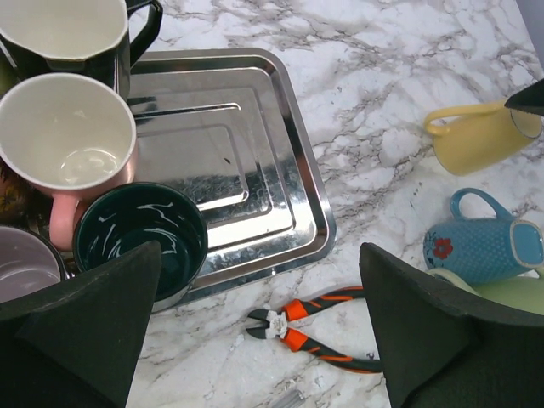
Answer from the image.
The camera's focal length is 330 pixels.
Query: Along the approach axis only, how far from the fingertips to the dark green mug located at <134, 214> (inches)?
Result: The dark green mug located at <134, 214>: 3.7in.
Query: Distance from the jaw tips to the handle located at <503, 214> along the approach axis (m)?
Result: The handle located at <503, 214> is 0.149m ahead.
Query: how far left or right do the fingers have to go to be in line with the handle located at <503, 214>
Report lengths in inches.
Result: I'd say 10.3in to the right.
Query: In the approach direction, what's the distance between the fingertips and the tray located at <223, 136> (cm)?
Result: I'd say 21.4cm.
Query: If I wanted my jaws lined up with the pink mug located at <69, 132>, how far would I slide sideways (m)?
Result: Approximately 0.161m to the left.
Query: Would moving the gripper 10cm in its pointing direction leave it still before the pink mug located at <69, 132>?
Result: Yes
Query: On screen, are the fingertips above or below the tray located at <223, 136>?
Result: The fingertips appear below the tray located at <223, 136> in the camera image.
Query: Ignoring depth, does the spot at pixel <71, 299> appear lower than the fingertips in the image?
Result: Yes.
